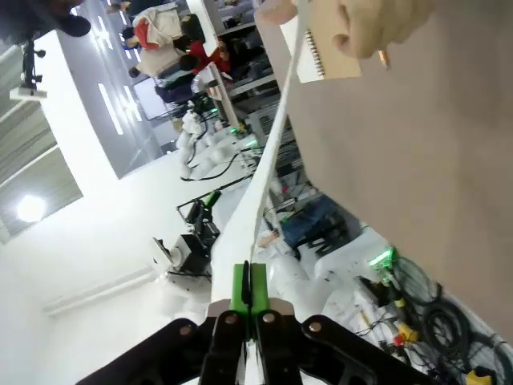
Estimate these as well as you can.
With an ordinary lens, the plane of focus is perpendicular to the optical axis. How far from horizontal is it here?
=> 84 deg
